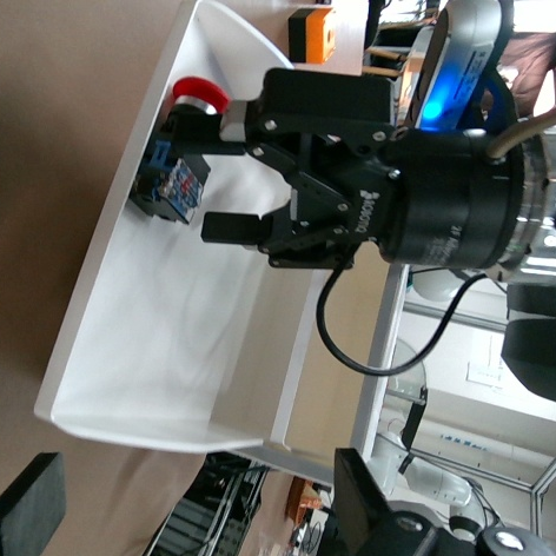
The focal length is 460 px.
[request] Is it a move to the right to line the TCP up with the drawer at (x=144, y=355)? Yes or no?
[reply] no
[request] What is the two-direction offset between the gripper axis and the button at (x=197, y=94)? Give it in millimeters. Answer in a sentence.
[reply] To center the button at (x=197, y=94) on the tool axis, the gripper moves 9 mm to the left and 163 mm up.
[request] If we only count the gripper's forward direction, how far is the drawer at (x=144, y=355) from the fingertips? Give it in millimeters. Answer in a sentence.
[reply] The approach-axis offset between the TCP and the drawer at (x=144, y=355) is 147 mm.
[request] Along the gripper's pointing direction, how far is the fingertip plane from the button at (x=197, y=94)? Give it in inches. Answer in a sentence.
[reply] In the pointing direction, the distance still to close between the jaws and the button at (x=197, y=94) is 4.3 in.
